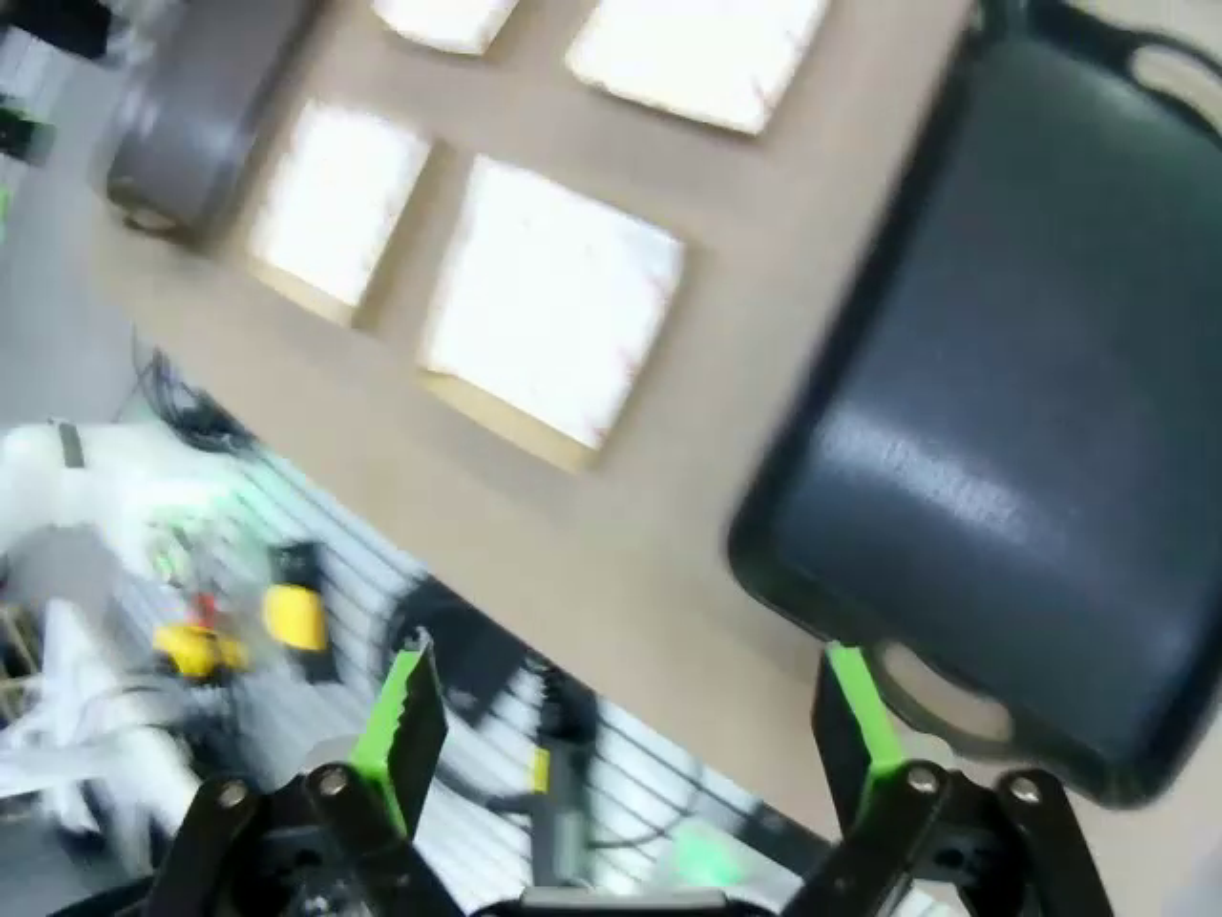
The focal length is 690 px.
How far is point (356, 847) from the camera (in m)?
0.077
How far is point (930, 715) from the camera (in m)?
0.314
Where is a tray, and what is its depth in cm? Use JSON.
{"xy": [1012, 383], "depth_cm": 31.3}
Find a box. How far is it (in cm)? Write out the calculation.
Position in the image: (554, 295)
Endpoints: (488, 427), (588, 199)
Apparent size = sqrt((588 - 488)^2 + (427 - 199)^2) = 249 px
True size ≈ 14.8 cm
Depth = focal length * true size / apparent size = 690 * 14.8 / 249 = 41.0 cm
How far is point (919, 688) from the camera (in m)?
0.331
